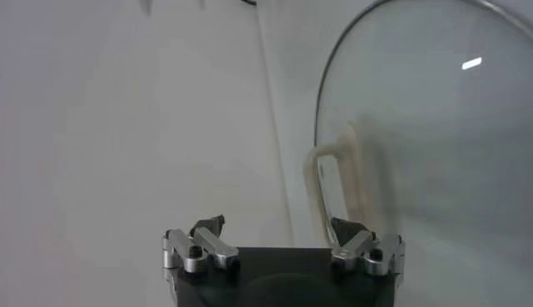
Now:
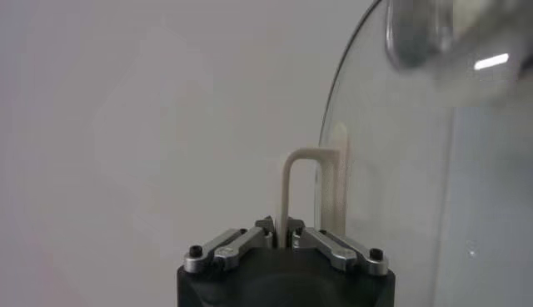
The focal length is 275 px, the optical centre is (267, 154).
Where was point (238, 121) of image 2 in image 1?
[46, 90]
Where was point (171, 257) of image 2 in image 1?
[17, 247]
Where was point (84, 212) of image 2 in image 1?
out of view
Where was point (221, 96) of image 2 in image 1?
[17, 69]
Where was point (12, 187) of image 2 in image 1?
out of view
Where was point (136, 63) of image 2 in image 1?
out of view
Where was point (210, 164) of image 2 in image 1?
[29, 142]
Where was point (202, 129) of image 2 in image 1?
[7, 109]
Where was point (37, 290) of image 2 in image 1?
out of view
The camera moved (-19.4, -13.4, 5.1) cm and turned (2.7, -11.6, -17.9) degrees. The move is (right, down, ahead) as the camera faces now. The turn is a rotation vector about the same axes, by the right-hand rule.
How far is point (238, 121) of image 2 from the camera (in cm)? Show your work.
In image 1: (46, 90)
Lens distortion: small
Corrected for the turn = (46, 90) rotated by (-2.7, 11.6, 17.9) degrees = (150, 62)
Parallax in x = 150 - 238 = -88 px
Pixels from centre = 150 - 267 = -117 px
Depth = (focal length · move right - pixels from centre · move ahead) / parallax = (275 · (-19.4) - (-117) · 5.1) / (-88) = (-5335 - (-596.7)) / (-88) = -4738.3 / (-88) = 53.8 cm
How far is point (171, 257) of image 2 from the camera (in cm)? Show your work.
In image 1: (17, 247)
Lens distortion: small
Corrected for the turn = (17, 247) rotated by (-2.7, 11.6, 17.9) degrees = (87, 184)
Parallax in x = 87 - 171 = -84 px
Pixels from centre = 87 - 267 = -180 px
Depth = (focal length · move right - pixels from centre · move ahead) / parallax = (275 · (-19.4) - (-180) · 5.1) / (-84) = (-5335 - (-918)) / (-84) = -4417 / (-84) = 52.6 cm
